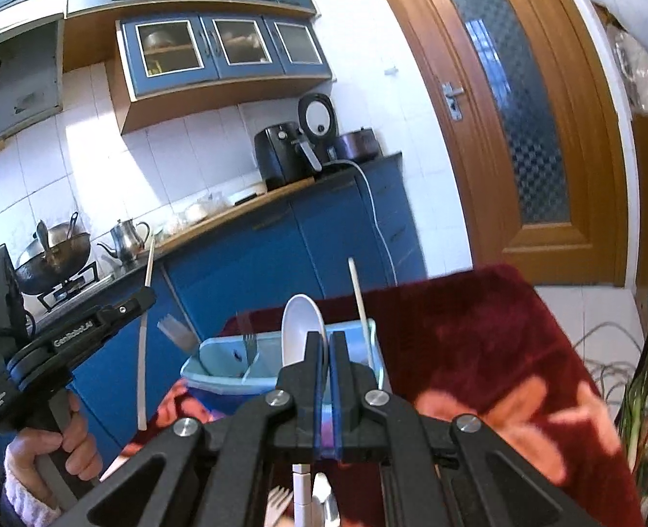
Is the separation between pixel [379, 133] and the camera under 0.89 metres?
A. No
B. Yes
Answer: A
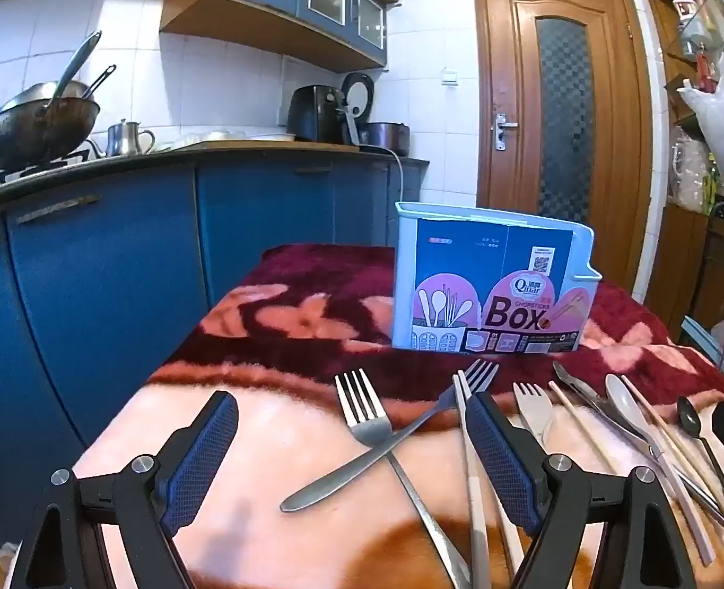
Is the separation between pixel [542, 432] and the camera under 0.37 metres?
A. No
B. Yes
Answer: B
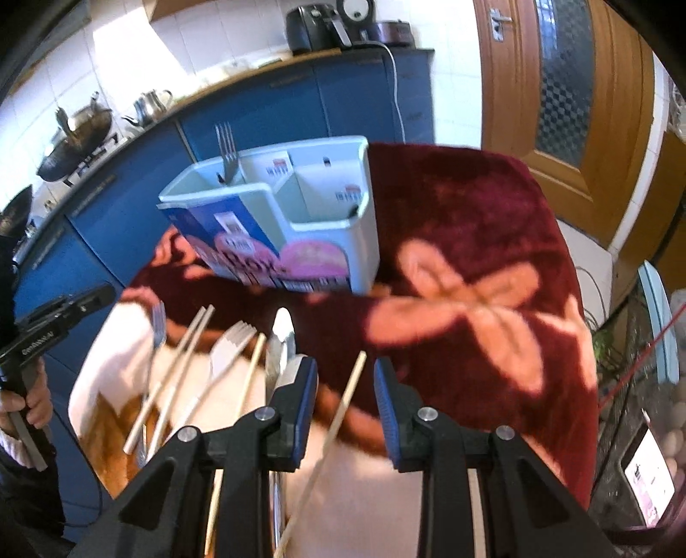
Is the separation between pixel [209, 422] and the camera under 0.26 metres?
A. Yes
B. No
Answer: A
